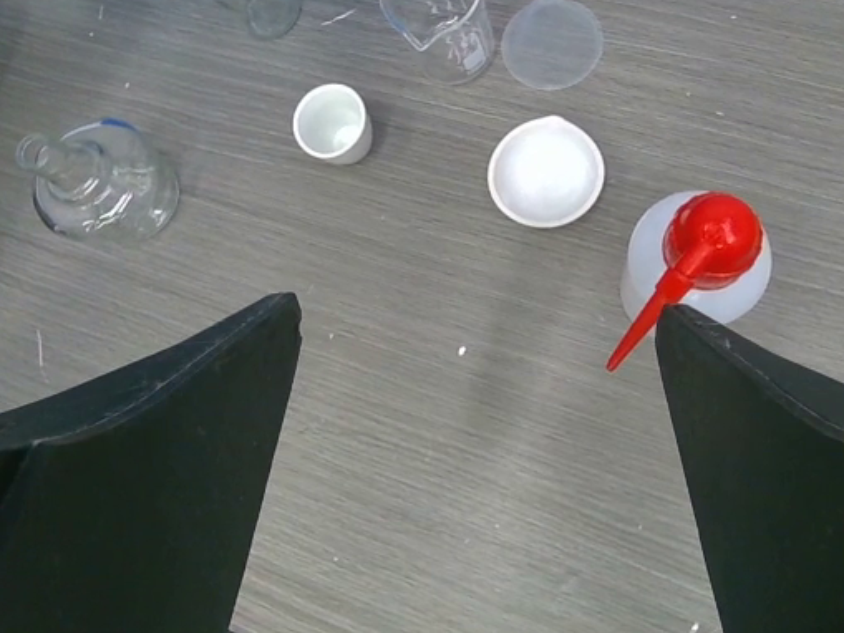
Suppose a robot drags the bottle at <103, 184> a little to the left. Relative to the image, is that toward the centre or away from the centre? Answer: Away from the centre.
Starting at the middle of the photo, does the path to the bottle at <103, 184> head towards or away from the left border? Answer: Towards.
